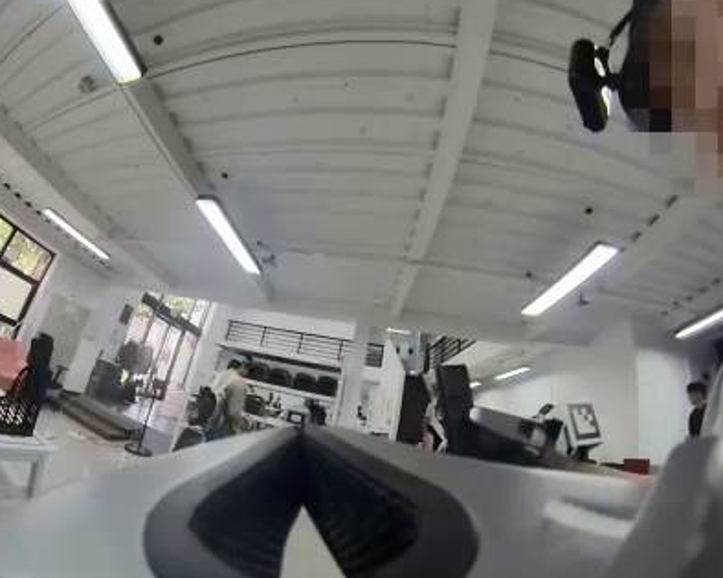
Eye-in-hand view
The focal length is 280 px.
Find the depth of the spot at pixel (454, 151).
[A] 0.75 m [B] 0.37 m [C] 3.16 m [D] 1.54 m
D
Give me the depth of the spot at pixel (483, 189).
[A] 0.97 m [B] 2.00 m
B
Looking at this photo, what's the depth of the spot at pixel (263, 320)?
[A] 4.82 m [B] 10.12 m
A
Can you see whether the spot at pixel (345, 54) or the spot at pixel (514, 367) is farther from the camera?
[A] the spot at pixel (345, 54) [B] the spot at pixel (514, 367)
B
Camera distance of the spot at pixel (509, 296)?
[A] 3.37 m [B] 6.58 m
A
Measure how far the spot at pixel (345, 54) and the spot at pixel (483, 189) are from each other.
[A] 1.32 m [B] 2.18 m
A
